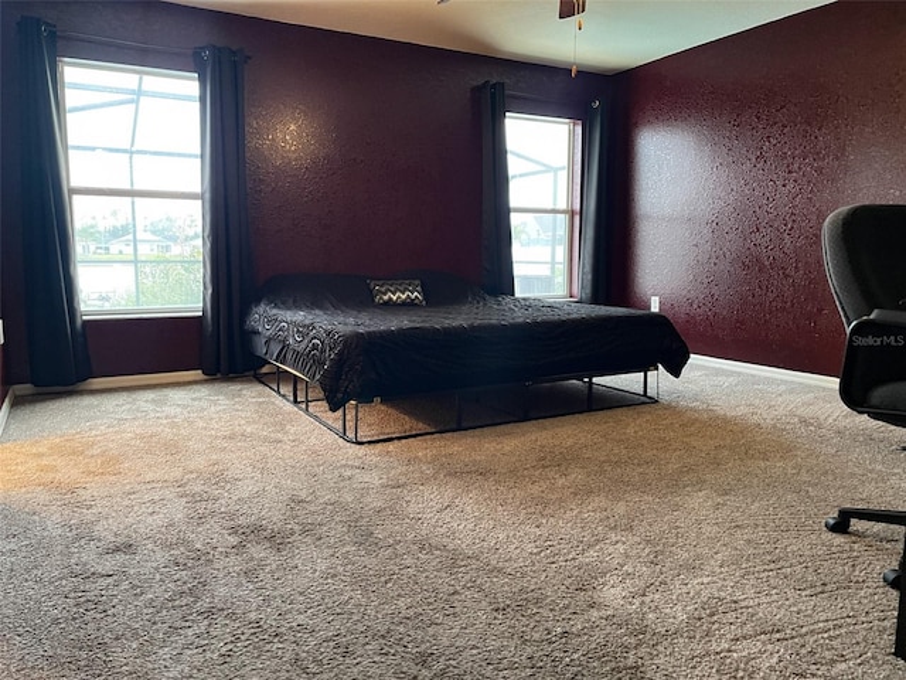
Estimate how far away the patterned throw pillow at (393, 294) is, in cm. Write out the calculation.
Edge pixels: (371, 293), (423, 292)
Actual size ~ 37.0 cm
Size in the image = sqrt((423 - 371)**2 + (293 - 292)**2) = 52 px
Focal length ~ 670 px
Depth = focal length * actual size / size in the image = 670 * 37.0 / 52 = 476.7 cm
